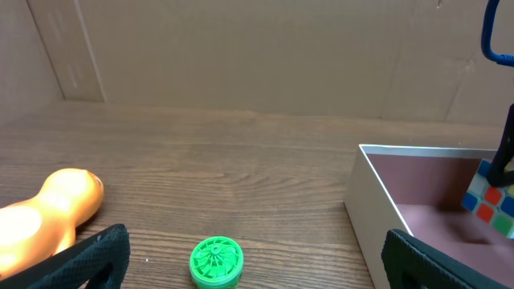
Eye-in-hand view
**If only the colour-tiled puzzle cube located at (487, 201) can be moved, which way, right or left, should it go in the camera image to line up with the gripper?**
Left

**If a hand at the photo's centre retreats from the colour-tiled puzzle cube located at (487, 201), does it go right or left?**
Left

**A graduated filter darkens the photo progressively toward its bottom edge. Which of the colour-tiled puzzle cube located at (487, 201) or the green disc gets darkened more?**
The green disc

